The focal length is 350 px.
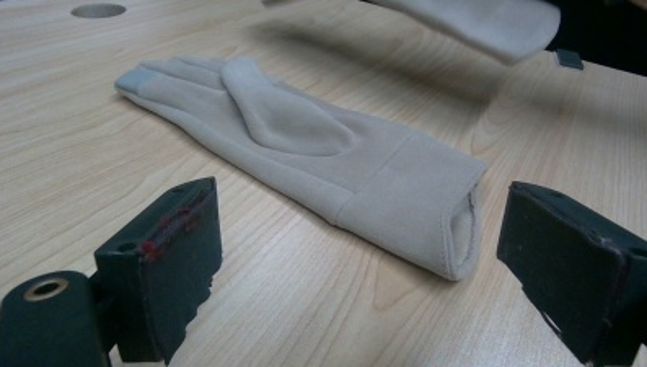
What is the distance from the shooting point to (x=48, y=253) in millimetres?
142

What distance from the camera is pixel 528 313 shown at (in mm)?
137

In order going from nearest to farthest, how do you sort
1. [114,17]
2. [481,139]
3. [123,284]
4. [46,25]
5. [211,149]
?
1. [123,284]
2. [211,149]
3. [481,139]
4. [46,25]
5. [114,17]

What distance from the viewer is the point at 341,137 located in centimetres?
19.8

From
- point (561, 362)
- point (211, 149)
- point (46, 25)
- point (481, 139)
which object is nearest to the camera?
point (561, 362)

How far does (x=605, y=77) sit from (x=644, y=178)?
0.166 meters

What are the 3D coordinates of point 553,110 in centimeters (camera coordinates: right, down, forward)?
(17.8, -5.7, 27.1)

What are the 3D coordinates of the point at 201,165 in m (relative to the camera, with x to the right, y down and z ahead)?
(-0.066, -0.010, 0.191)

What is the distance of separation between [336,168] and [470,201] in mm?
70

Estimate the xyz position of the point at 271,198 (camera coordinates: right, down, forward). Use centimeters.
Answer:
(-2.6, 0.7, 17.6)

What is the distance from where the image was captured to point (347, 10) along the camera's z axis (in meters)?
0.426

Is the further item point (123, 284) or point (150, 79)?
point (150, 79)

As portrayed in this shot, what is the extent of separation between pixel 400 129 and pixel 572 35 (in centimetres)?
32.0

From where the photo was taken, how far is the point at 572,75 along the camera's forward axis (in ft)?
1.069

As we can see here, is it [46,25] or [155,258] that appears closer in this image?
[155,258]

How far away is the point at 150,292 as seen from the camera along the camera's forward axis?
0.208 ft

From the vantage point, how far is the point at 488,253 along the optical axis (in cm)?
15.9

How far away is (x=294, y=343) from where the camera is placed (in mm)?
122

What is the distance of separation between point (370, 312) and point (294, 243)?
44mm

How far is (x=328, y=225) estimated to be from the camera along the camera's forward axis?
6.46 inches

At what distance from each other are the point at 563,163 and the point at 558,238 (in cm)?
17.3

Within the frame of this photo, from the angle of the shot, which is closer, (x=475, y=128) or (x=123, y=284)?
(x=123, y=284)

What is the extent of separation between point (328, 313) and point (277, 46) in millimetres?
264
